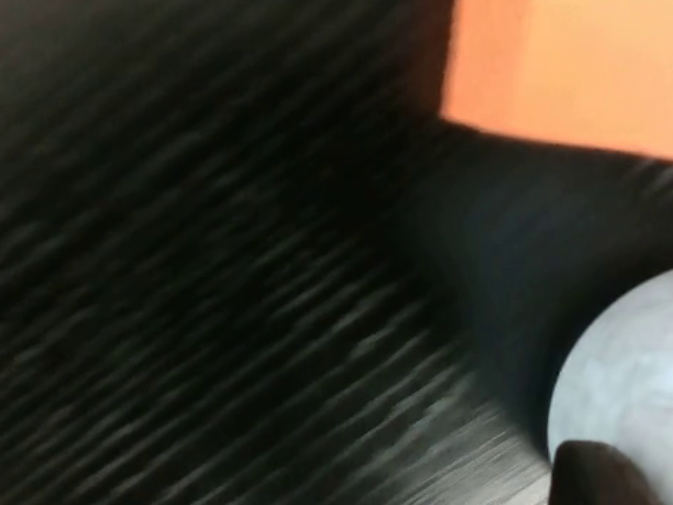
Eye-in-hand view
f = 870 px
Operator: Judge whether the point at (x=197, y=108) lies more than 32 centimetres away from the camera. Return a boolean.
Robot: false
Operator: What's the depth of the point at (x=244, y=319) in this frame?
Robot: 16.2 centimetres
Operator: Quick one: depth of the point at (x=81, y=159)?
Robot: 15.5 centimetres
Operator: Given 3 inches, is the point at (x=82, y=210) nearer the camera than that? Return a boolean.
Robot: false
